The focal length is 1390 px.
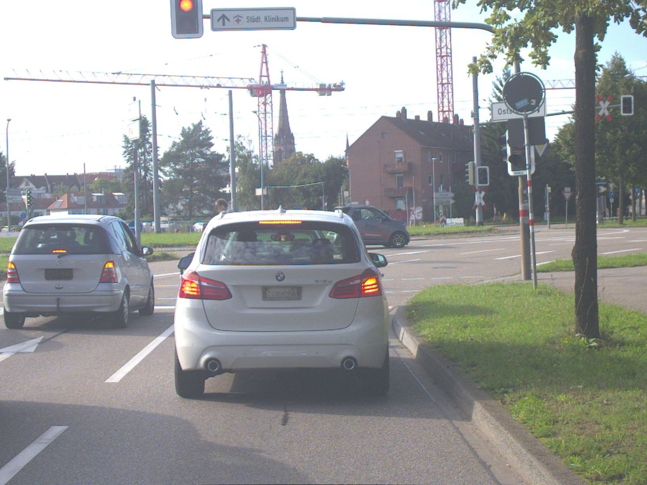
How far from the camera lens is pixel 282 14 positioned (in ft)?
93.4

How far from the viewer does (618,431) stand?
8.53 m

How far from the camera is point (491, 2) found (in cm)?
1226

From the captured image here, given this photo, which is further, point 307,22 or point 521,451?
point 307,22

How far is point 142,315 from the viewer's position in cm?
2113

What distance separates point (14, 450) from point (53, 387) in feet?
11.3

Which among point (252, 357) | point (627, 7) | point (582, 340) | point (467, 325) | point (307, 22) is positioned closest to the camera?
point (252, 357)

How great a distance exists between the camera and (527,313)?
17803 mm

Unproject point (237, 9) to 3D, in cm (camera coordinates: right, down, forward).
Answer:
(-177, -474, 2841)

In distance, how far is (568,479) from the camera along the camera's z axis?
724cm

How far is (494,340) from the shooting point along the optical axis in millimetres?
14633

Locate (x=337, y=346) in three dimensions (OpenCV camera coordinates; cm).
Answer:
(11, 81, 1088)

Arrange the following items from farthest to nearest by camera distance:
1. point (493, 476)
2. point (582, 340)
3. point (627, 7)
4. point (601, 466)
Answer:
1. point (627, 7)
2. point (582, 340)
3. point (493, 476)
4. point (601, 466)

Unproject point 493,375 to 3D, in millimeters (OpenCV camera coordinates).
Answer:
(1402, 1087, 11434)

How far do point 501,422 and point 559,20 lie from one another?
20.7 ft

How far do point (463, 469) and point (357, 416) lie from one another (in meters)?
2.49

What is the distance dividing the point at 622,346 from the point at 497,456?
4518mm

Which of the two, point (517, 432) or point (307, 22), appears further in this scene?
point (307, 22)

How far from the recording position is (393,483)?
25.9 ft

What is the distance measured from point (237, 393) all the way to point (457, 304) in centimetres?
880

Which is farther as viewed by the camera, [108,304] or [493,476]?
[108,304]

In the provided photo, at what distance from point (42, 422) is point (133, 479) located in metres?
2.44

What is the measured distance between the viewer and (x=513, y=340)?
14.5m
